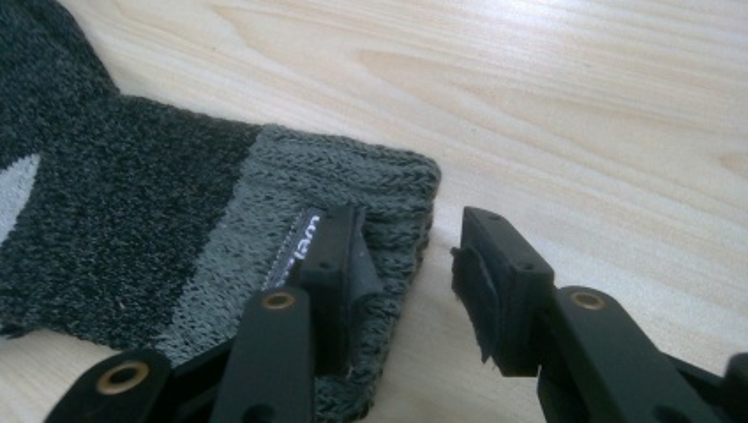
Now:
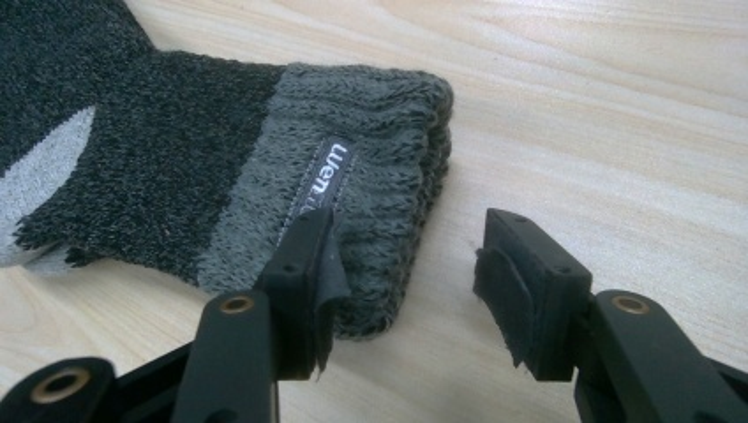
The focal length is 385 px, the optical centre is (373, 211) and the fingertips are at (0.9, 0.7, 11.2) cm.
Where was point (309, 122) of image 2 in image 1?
[288, 192]
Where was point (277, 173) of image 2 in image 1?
[252, 245]
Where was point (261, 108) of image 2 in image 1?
[233, 170]
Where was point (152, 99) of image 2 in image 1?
[108, 151]
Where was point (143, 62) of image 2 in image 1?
[98, 107]
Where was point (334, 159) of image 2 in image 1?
[312, 232]
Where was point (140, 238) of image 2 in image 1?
[89, 313]
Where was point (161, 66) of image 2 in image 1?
[119, 114]
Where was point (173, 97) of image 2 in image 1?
[133, 151]
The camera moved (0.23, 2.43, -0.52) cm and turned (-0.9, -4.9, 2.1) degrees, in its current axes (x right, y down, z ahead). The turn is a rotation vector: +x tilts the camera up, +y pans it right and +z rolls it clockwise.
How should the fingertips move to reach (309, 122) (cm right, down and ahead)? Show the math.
Match in image 1: (288, 192)
Lens distortion: small
Corrected for the turn = (288, 192) rotated by (0.9, 4.9, -2.1) degrees = (321, 189)
Shift in y = 189 - 122 = 67 px
Pixels from centre = 189 - 211 = -22 px
Depth = (focal length × move down - pixels from centre × move ahead) / shift = (385 × 2.43 - (-22) × (-0.52)) / 67 = (935.55 - 11.44) / 67 = 924.11 / 67 = 13.8 cm
Right of the camera = (x - centre x) × depth / focal length = (309 - 373) × 13.8 / 385 = -2.3 cm
Down from the camera = (y - centre y) × depth / focal length = (122 - 211) × 13.8 / 385 = -3.2 cm
Offset = (right, down, depth) - fingertips = (-2.3, -3.2, 13.8) - (0.9, 0.7, 11.2) = (-3.2, -3.9, 2.6) cm
Would the fingertips close on that exact spot? no
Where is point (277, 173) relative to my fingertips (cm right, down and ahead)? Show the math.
Match in image 1: (252, 245)
Lens distortion: small
Corrected for the turn = (252, 245) rotated by (0.9, 4.9, -2.1) degrees = (289, 242)
Shift in y = 242 - 173 = 69 px
Pixels from centre = 242 - 211 = 31 px
Depth = (focal length × move down - pixels from centre × move ahead) / shift = (385 × 2.43 - 31 × (-0.52)) / 69 = (935.55 - (-16.12)) / 69 = 951.67 / 69 = 13.8 cm
Right of the camera = (x - centre x) × depth / focal length = (277 - 373) × 13.8 / 385 = -3.4 cm
Down from the camera = (y - centre y) × depth / focal length = (173 - 211) × 13.8 / 385 = -1.4 cm
Offset = (right, down, depth) - fingertips = (-3.4, -1.4, 13.8) - (0.9, 0.7, 11.2) = (-4.3, -2.1, 2.6) cm
Would the fingertips close on that exact spot? no
